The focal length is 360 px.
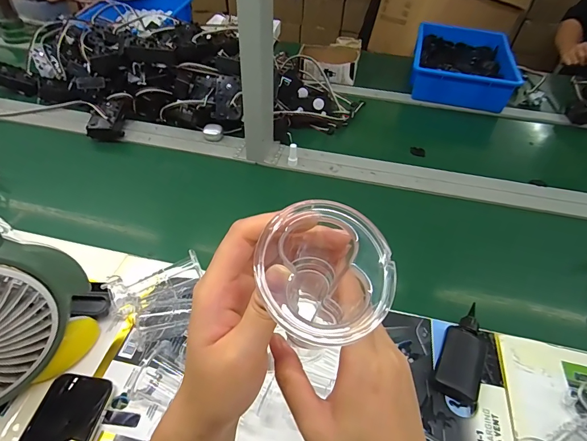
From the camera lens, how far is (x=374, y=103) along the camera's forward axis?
106.7cm

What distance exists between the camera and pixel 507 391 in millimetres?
471

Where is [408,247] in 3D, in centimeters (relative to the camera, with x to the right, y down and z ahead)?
(27.5, 6.5, 87.5)

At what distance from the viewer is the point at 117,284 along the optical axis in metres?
0.508

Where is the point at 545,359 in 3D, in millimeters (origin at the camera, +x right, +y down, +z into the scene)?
(350, 193, 506)

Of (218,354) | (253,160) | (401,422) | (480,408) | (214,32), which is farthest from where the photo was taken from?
(214,32)

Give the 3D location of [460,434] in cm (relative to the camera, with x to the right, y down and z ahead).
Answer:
(19.9, 25.5, 43.4)

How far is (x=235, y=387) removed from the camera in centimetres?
18.7

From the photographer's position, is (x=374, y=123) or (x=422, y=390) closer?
(x=422, y=390)

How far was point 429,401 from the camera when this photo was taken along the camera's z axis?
45.8cm

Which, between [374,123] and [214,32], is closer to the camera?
[214,32]

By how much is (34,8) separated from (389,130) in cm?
122.5

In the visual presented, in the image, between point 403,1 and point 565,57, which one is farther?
point 403,1

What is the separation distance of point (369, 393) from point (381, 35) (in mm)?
1732

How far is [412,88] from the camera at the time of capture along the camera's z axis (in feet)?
3.411

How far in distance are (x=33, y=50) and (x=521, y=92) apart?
139.4 cm

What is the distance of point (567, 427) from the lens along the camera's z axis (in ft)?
1.386

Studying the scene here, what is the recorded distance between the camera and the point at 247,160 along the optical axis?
796 millimetres

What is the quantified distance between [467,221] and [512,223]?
87 millimetres

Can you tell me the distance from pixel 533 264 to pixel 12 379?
0.831 m

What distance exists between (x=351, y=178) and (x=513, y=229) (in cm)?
33.9

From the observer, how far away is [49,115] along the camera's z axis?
2.935ft

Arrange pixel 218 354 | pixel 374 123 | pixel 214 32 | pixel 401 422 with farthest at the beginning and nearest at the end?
1. pixel 374 123
2. pixel 214 32
3. pixel 401 422
4. pixel 218 354
